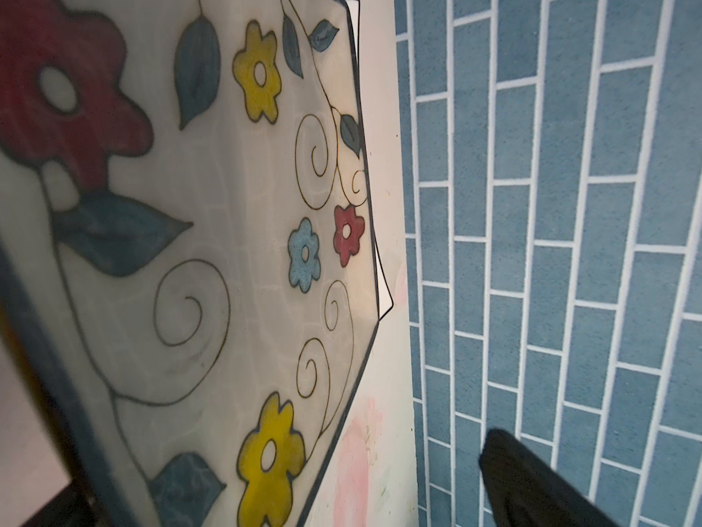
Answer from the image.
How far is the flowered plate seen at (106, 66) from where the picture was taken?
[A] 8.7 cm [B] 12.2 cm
A
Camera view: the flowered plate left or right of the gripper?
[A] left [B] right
A
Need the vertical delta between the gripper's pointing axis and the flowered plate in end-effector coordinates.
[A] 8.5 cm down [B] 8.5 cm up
B
